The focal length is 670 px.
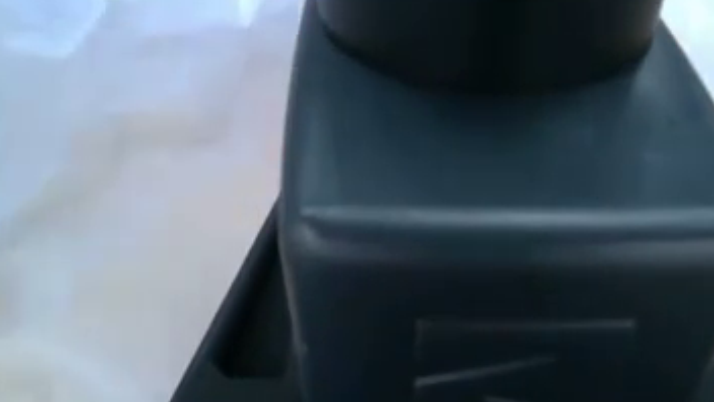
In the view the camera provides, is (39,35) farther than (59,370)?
No

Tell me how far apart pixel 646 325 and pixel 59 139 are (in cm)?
11.4

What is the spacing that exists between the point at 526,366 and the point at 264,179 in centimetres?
13.7

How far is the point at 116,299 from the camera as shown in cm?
15.5

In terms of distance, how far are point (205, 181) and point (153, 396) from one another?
5.4 centimetres

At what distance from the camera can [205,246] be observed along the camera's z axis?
0.177m

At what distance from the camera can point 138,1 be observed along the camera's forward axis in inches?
4.79

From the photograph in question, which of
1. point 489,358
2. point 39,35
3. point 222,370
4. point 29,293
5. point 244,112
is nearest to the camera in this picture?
point 489,358

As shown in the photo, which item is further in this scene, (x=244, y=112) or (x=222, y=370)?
(x=244, y=112)

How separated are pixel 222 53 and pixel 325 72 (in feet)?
0.285

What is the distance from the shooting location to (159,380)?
0.540ft

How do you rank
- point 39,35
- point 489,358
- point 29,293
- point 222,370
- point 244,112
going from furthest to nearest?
point 244,112 → point 29,293 → point 39,35 → point 222,370 → point 489,358

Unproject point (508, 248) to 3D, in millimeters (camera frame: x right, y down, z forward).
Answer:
(11, 4, 48)

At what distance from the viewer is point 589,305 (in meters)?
0.050

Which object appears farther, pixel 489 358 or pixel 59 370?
pixel 59 370

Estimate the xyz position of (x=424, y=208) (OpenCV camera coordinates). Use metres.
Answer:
(0.005, 0.001, 0.049)

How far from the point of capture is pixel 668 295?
5.0cm

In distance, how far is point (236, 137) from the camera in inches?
6.58

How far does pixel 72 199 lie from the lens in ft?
0.459

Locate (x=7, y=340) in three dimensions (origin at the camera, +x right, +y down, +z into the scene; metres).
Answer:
(-0.068, 0.027, 0.132)

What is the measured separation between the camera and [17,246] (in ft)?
0.430

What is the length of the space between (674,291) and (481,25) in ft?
0.085
